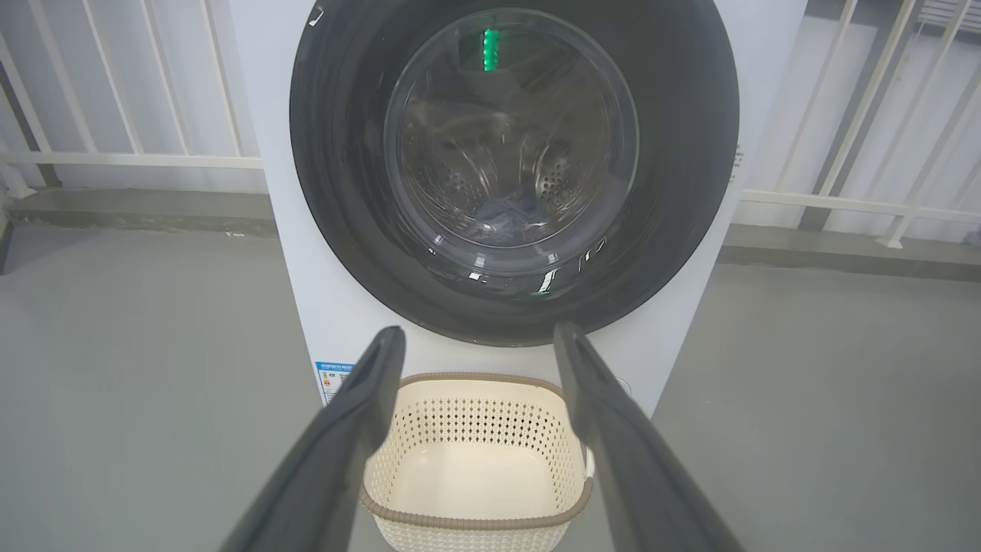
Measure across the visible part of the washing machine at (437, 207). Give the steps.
Physical size ≈ 57.1 cm
Endpoints: (273, 207), (734, 207)
Apparent size = 734 - 273 = 461 px
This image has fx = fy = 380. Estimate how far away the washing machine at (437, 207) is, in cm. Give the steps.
Depth = focal length * physical size / apparent size = 380 * 57.1 / 461 = 47.1 cm
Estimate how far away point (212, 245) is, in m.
1.105
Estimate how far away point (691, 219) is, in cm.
41.4
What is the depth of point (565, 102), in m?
0.417
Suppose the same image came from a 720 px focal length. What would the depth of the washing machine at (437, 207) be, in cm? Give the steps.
Depth = focal length * physical size / apparent size = 720 * 57.1 / 461 = 89.2 cm
